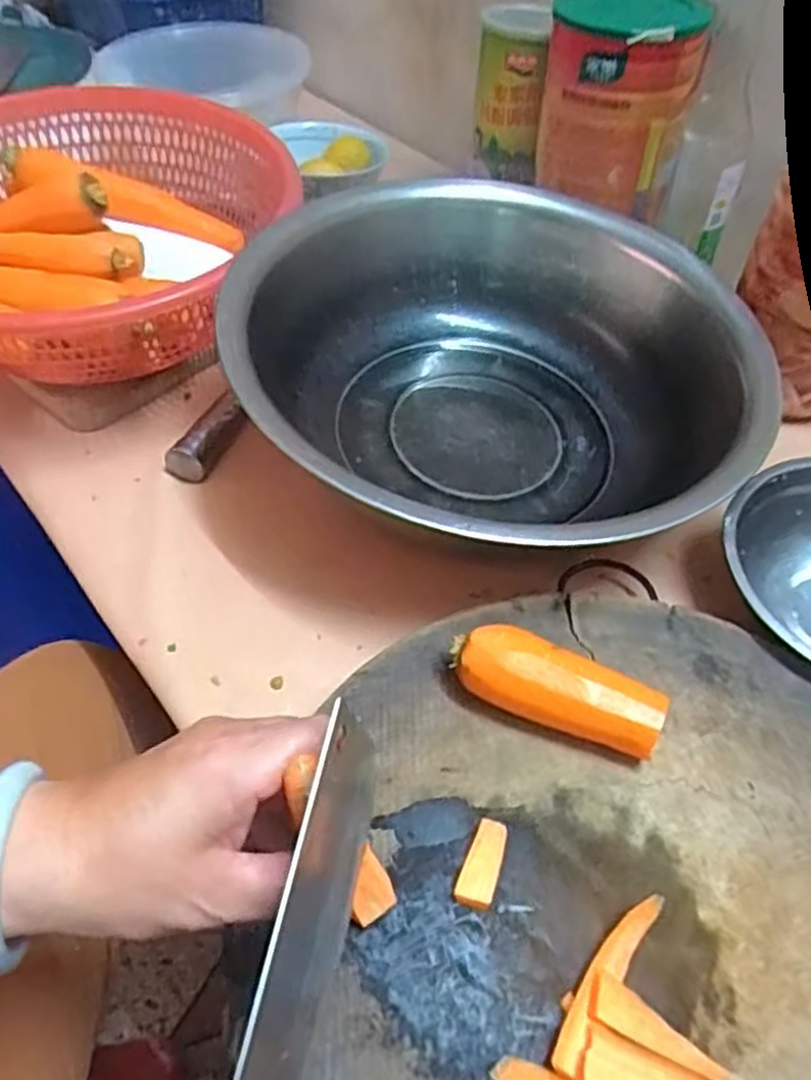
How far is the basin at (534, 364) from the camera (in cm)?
54.0
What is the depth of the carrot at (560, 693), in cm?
39.1
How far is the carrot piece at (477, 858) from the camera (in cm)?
35.1
